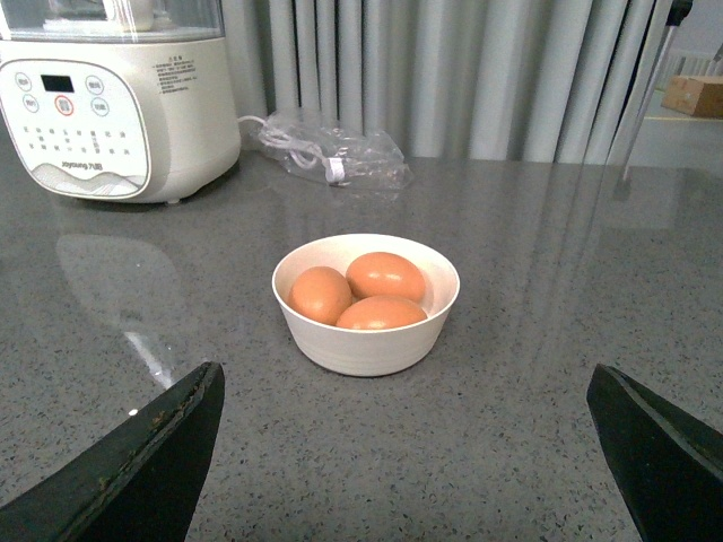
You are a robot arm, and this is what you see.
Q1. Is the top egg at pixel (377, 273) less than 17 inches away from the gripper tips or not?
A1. yes

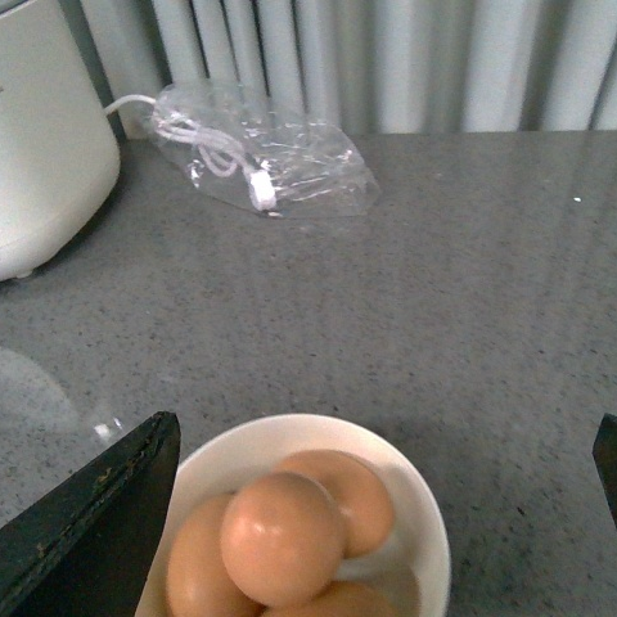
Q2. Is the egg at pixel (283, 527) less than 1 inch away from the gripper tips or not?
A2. no

